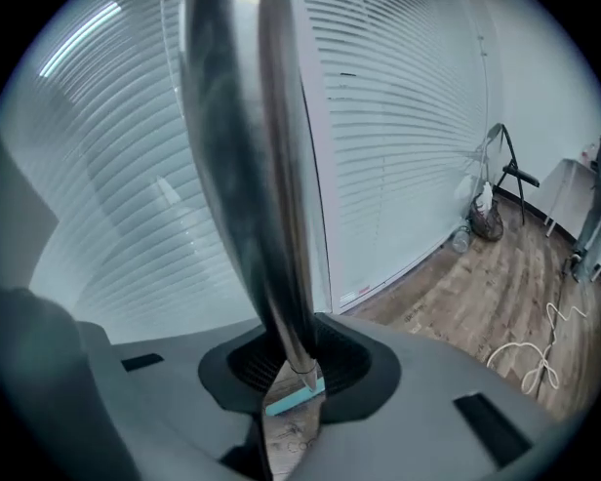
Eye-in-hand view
Comparing how far the point at (x=196, y=195) and the point at (x=260, y=336) are from the camera, the nearer is the point at (x=260, y=336).
Between the point at (x=394, y=310) and the point at (x=173, y=288), the one lying at greater depth is the point at (x=394, y=310).
The point at (x=338, y=280) appears at a camera distance of 40.4 centimetres.
The camera sees the point at (x=191, y=318) at a depth of 30.7 centimetres.
The point at (x=346, y=160) appears at a camera distance of 23.4 centimetres.
